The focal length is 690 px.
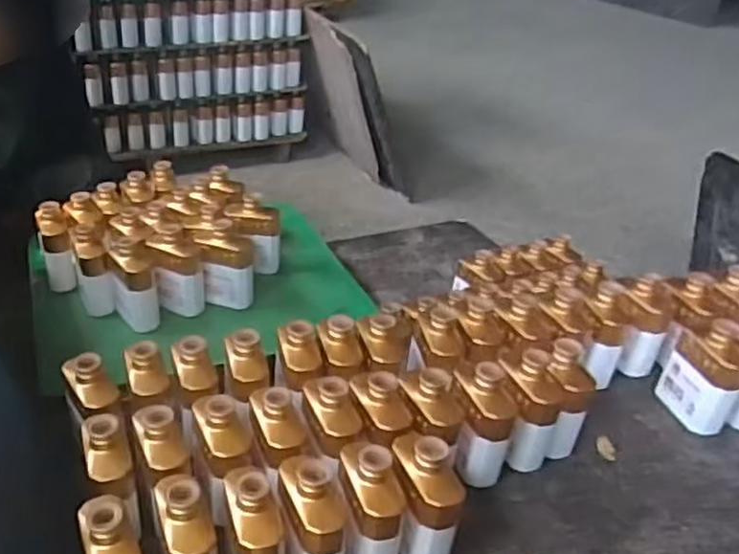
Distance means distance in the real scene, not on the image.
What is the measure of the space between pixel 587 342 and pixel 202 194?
79.4 cm

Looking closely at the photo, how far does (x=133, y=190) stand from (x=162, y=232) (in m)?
0.18

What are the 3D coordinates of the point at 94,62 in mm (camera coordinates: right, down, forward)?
(-882, -687, 2109)

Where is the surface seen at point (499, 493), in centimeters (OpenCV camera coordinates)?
(18.0, 31.2, 101.8)

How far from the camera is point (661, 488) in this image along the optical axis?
3.493ft

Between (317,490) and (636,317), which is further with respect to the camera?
(636,317)

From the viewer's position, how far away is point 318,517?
756mm

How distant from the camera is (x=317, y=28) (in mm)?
2417

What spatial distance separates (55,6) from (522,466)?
1380mm

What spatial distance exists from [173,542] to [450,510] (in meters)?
0.32

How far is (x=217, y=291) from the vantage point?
129.8 centimetres

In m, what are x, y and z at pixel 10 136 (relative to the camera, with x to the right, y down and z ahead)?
(-0.849, -0.335, 1.520)

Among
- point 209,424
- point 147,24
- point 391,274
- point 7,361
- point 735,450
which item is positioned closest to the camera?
point 209,424

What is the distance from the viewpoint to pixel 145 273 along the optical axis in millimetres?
1177

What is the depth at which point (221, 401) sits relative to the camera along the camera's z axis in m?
0.86

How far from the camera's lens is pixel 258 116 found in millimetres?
2519

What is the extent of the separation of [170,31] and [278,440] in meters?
1.78

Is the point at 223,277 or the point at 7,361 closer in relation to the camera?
the point at 223,277

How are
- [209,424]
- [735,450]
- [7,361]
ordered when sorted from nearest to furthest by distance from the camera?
[209,424]
[735,450]
[7,361]

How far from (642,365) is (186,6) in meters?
1.74

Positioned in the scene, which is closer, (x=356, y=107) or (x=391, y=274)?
(x=391, y=274)

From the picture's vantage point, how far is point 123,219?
1279mm

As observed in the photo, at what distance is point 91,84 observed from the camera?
2.13 m
